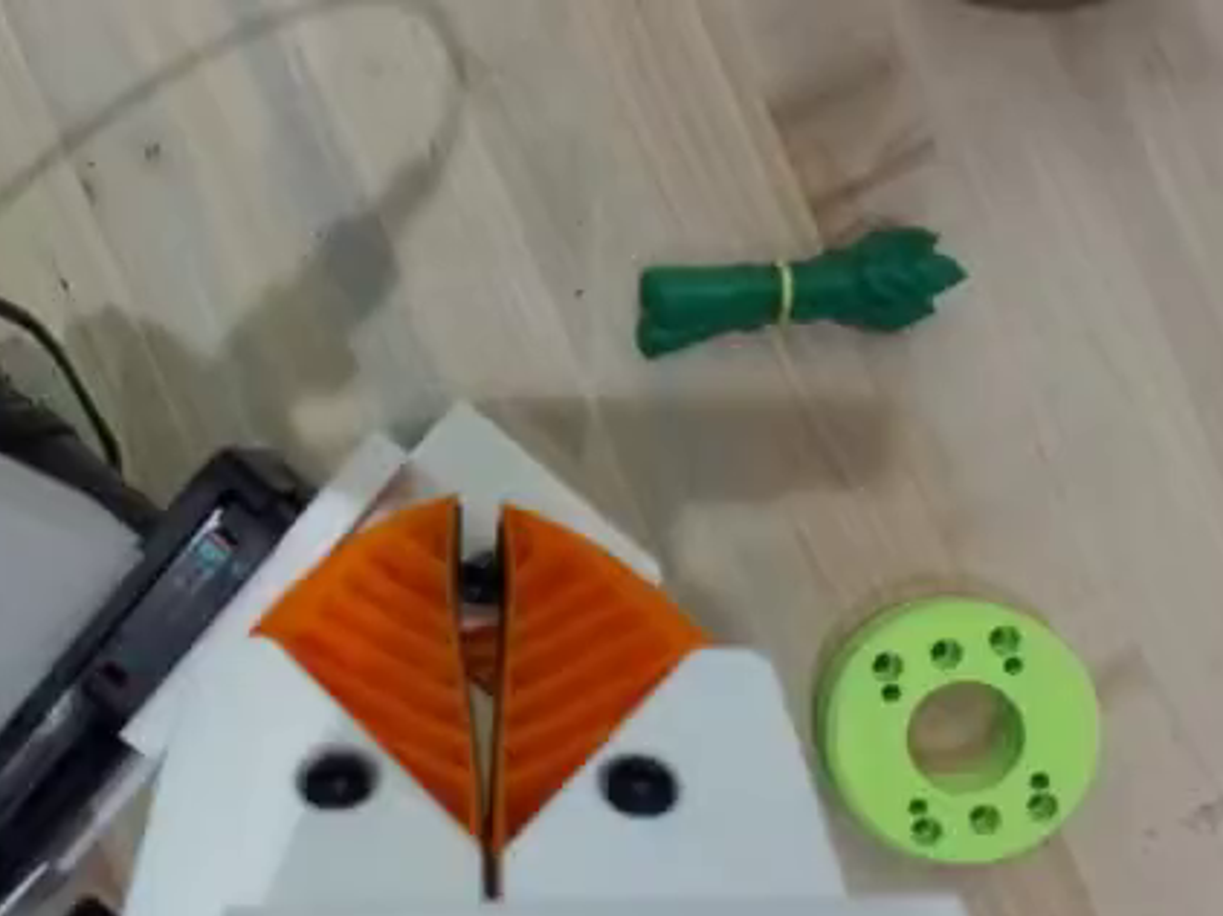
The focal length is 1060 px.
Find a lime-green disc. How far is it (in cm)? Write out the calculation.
Position in the image: (978, 810)
Edge pixels: (818, 730), (1096, 730)
Span in the image = 1096 - 818 = 278 px
True span ≈ 8.9 cm
Depth = focal length · true span / span in the image = 1060 · 8.9 / 278 = 33.9 cm
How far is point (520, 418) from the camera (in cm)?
37.0
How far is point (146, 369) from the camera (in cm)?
38.0
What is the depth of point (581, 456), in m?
0.370
